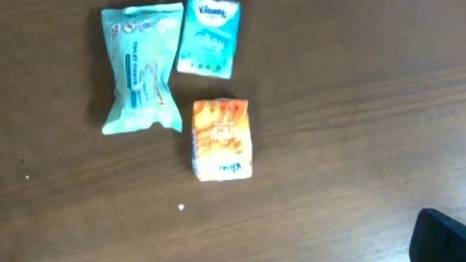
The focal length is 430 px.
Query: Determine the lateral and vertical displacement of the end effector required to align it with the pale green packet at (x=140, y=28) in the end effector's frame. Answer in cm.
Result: The alignment correction needed for the pale green packet at (x=140, y=28) in the tool frame is 5.7cm left and 5.6cm down.
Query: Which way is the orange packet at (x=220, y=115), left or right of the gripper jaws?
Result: Hmm, right.
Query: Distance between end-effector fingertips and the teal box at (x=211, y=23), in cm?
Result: approx 32.9cm
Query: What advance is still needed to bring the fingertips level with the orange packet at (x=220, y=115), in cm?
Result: 28.1cm from the fingertips.
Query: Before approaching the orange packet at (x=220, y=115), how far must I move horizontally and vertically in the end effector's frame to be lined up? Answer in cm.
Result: In the gripper frame, pointing the fingers straight at the orange packet at (x=220, y=115) calls for a shift of 1.6cm right and 13.3cm down.
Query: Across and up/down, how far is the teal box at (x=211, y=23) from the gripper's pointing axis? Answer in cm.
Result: The sideways and vertical offset from the gripper's axis to the teal box at (x=211, y=23) is 0.7cm right and 5.7cm down.
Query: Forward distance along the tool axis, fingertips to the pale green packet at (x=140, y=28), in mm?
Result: 307mm forward.
